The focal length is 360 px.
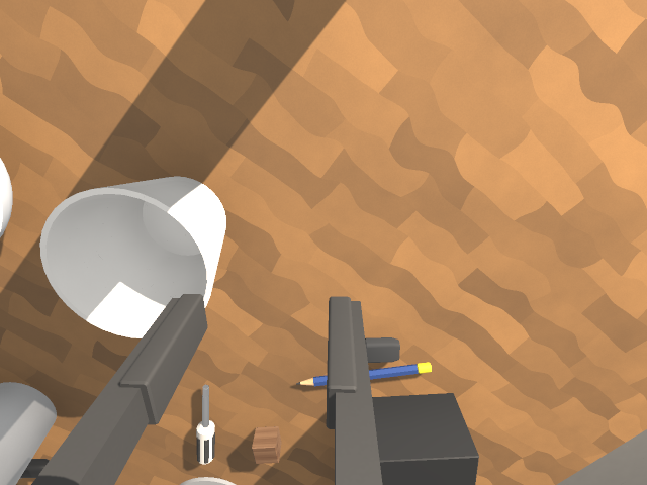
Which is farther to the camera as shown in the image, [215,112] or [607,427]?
[607,427]

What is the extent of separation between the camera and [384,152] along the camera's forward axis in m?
0.244

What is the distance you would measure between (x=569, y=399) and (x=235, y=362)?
30.6 cm

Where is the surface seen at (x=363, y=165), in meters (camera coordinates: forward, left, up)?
(0.248, -0.027, 0.053)

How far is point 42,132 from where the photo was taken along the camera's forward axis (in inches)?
9.50

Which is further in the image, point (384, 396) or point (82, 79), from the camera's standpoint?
point (384, 396)

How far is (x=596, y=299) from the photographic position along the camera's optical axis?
0.288 meters

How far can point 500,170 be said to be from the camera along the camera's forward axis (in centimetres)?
24.8

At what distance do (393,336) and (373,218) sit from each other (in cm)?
10.8

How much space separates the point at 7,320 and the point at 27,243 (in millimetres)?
82

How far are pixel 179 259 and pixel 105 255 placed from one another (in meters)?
0.051

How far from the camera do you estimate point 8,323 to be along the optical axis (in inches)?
11.96

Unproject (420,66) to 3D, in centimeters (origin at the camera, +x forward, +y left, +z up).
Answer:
(22.3, -6.0, 10.9)

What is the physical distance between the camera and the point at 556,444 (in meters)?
0.354

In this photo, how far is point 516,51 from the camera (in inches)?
8.64

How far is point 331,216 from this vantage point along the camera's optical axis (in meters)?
0.263

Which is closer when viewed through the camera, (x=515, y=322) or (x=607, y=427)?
(x=515, y=322)
